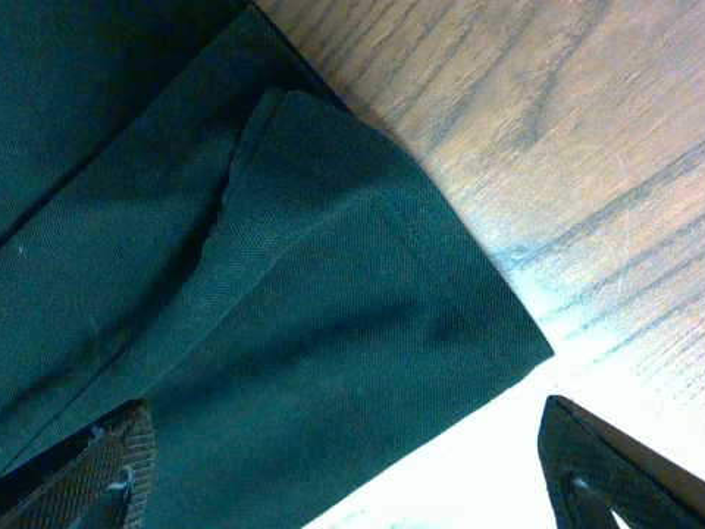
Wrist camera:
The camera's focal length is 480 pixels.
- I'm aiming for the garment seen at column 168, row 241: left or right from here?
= left
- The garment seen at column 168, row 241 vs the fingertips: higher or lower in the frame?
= higher
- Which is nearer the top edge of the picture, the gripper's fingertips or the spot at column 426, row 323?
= the spot at column 426, row 323
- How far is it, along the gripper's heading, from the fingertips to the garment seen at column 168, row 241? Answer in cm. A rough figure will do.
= 7
